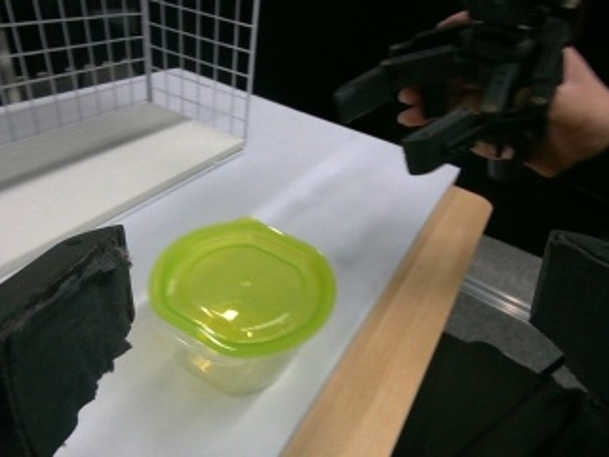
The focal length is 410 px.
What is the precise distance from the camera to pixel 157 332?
0.270m

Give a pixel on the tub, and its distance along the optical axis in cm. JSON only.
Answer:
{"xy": [240, 294], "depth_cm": 23.4}

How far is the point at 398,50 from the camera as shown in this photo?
0.288 meters

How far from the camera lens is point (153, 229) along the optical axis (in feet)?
1.160

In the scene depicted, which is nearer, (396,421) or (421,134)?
(421,134)

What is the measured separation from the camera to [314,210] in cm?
42.0

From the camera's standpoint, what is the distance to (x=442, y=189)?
50.7cm

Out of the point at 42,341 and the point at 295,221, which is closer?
the point at 42,341

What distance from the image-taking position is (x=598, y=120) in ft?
0.956

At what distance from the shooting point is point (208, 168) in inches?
17.49

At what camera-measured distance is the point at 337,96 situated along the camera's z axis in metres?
0.283

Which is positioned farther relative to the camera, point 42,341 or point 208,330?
point 208,330

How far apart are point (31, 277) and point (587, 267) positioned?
9.9 cm

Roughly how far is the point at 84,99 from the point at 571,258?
23.04 inches

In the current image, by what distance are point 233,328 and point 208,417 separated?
0.061 metres

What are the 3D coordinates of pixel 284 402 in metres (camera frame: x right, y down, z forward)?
(-0.012, 0.104, 0.247)

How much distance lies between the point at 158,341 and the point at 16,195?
0.193 meters

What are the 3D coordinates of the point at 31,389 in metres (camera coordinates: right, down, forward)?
(-0.040, 0.024, 0.059)
